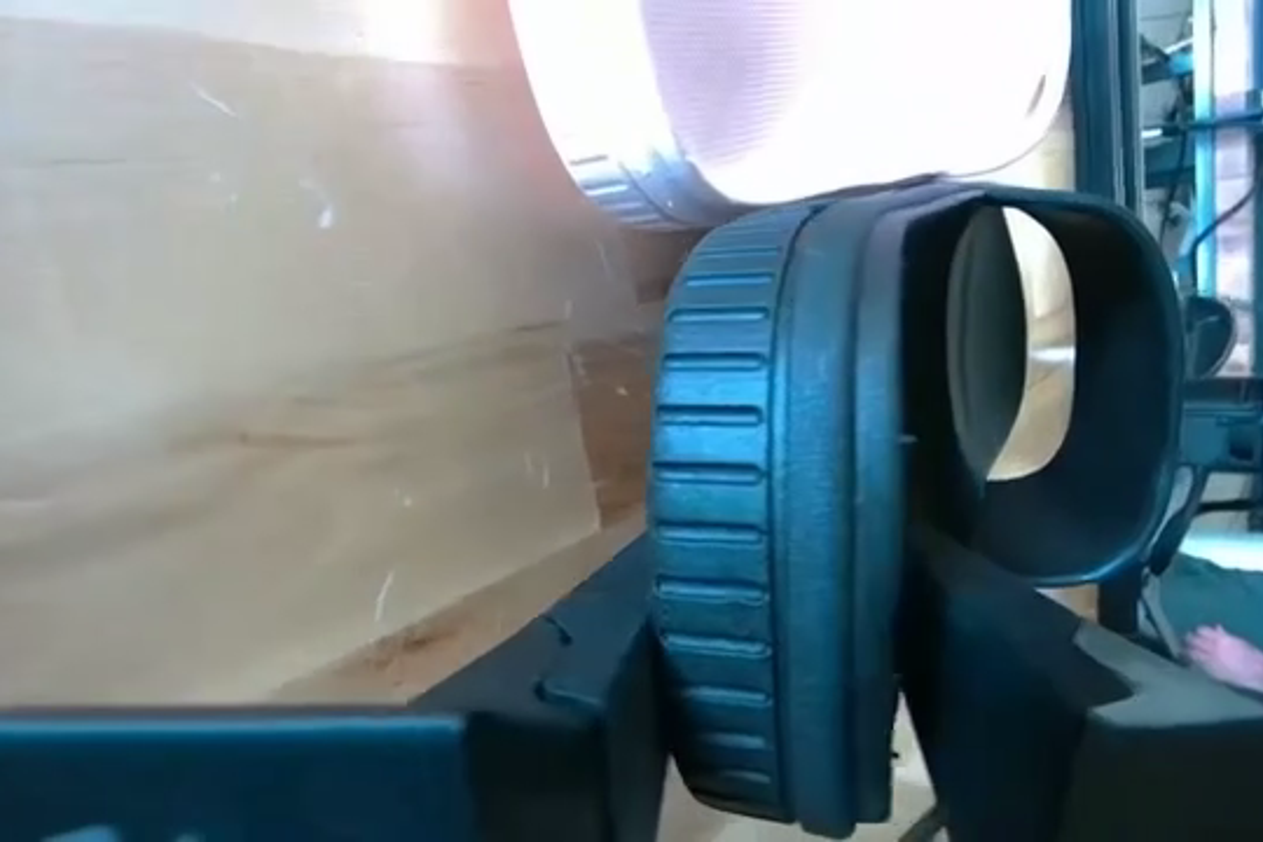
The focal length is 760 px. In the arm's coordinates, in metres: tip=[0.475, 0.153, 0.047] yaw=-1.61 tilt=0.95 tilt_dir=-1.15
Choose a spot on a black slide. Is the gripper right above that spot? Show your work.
Black slide: pixel (773, 515)
Spot straight below the gripper: (541, 530)
Error right in the image ≈ -0.027 m (as if seen from straight overhead; perspective puts the point's pixel right of the landing spot)
Error up in the image ≈ 0.009 m
Image right, in the arm's axes = (cos(yaw), sin(yaw)) = (cos(-1.61), sin(-1.61)) = (-0.039, -0.999)
Image up, in the arm's axes = (-sin(yaw), cos(yaw)) = (0.999, -0.039)
Move = error right × image right + error up × image up = -0.027 × (-0.039, -0.999) + 0.009 × (0.999, -0.039) = (0.010, 0.027) m
New position = tip + move = (0.475, 0.153) + (0.010, 0.027) = (0.485, 0.180) m
Distance to move = √(0.010² + 0.027²) = 0.029 m
Lined up (within 0.02 m)? 0.029 ≥ 0.02, so no
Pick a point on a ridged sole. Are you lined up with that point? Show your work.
Ridged sole: pixel (691, 705)
Spot straight below the gripper: (541, 530)
Error right in the image ≈ -0.031 m (as if seen from straight overhead; perspective puts the point's pixel right of the landing spot)
Error up in the image ≈ -0.011 m
Image right, in the arm's axes = (cos(yaw), sin(yaw)) = (cos(-1.61), sin(-1.61)) = (-0.039, -0.999)
Image up, in the arm's axes = (-sin(yaw), cos(yaw)) = (0.999, -0.039)
Move = error right × image right + error up × image up = -0.031 × (-0.039, -0.999) + (-0.011) × (0.999, -0.039) = (-0.010, 0.031) m
New position = tip + move = (0.475, 0.153) + (-0.010, 0.031) = (0.465, 0.184) m
Distance to move = √((-0.010)² + 0.031²) = 0.033 m
Lined up (within 0.02 m)? 0.033 ≥ 0.02, so no
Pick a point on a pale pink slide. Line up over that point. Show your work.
Pale pink slide: pixel (796, 97)
Spot straight below the gripper: (541, 530)
Error right in the image ≈ 0.047 m
Error up in the image ≈ 0.094 m
Image right, in the arm's axes = (cos(yaw), sin(yaw)) = (cos(-1.61), sin(-1.61)) = (-0.039, -0.999)
Image up, in the arm's axes = (-sin(yaw), cos(yaw)) = (0.999, -0.039)
Move = error right × image right + error up × image up = 0.047 × (-0.039, -0.999) + 0.094 × (0.999, -0.039) = (0.092, -0.051) m
New position = tip + move = (0.475, 0.153) + (0.092, -0.051) = (0.567, 0.102) m
Distance to move = √(0.092² + (-0.051)²) = 0.105 m
Lined up before the move (within 0.02 m)? 0.105 ≥ 0.02, so no
